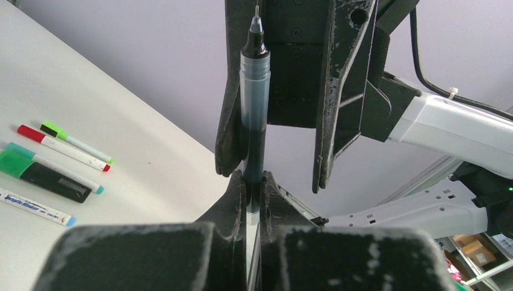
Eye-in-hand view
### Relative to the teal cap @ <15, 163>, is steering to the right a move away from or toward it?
away from

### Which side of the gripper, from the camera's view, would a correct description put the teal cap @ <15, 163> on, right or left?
left

